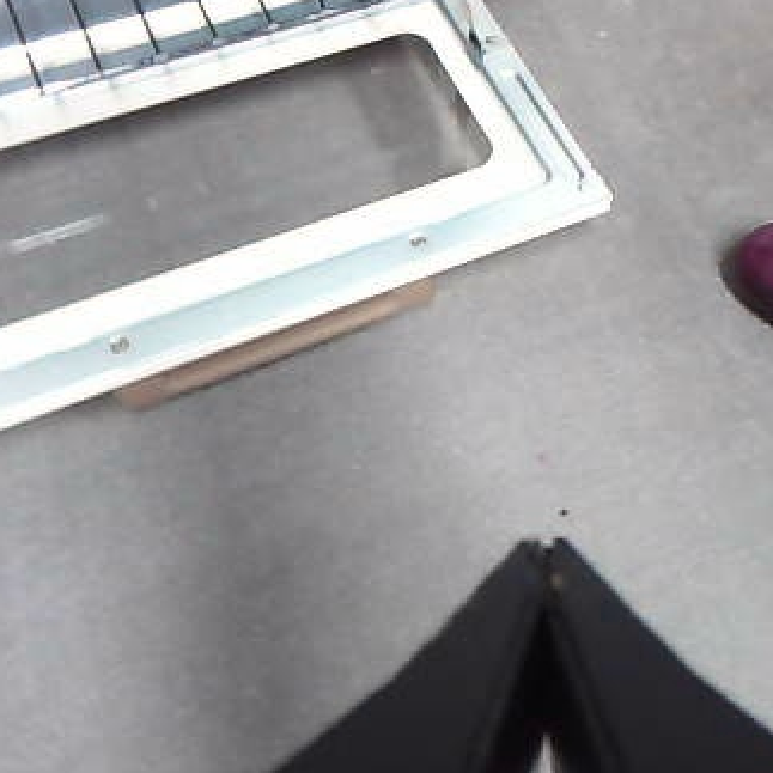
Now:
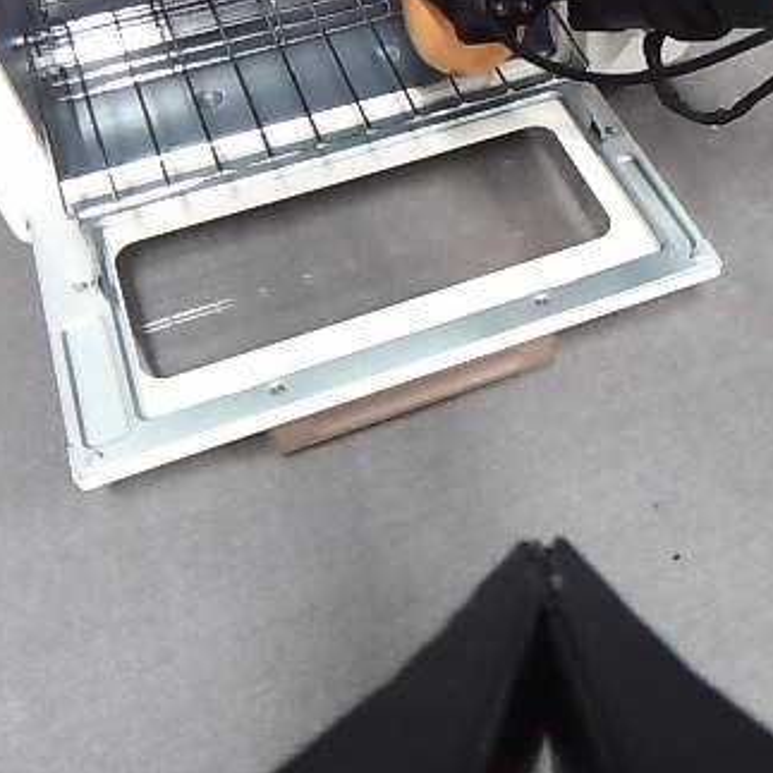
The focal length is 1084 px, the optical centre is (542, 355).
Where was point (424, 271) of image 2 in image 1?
[286, 197]
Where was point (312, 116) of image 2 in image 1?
[145, 15]
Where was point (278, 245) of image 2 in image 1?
[117, 165]
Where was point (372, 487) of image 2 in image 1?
[233, 444]
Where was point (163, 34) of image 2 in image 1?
out of view
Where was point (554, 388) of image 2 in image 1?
[432, 330]
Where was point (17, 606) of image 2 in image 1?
out of view
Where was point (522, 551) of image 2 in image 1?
on the gripper
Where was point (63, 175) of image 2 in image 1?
out of view
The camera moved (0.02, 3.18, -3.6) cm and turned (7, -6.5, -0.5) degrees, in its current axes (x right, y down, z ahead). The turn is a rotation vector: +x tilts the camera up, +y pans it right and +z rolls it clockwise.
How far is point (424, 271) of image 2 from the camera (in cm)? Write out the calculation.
Match in image 1: (286, 197)
Lens distortion: small
With the camera's turn undone = (286, 197) rotated by (-7, 6.5, 0.5) degrees = (416, 331)
Disparity in y = 331 - 271 = 60 px
Pixels from centre = 331 - 355 = -24 px
Depth = (focal length · move down - pixels from centre · move ahead) / disparity = (1084 · 3.18 - (-24) · (-3.6)) / 60 = (3447.12 - 86.4) / 60 = 3360.72 / 60 = 56.0 cm
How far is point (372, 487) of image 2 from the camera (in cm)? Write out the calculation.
Match in image 1: (233, 444)
Lens distortion: small
With the camera's turn undone = (233, 444) rotated by (-7, 6.5, 0.5) degrees = (357, 573)
Disparity in y = 573 - 487 = 86 px
Pixels from centre = 573 - 355 = 218 px
Depth = (focal length · move down - pixels from centre · move ahead) / disparity = (1084 · 3.18 - 218 · (-3.6)) / 86 = (3447.12 - (-784.8)) / 86 = 4231.92 / 86 = 49.2 cm
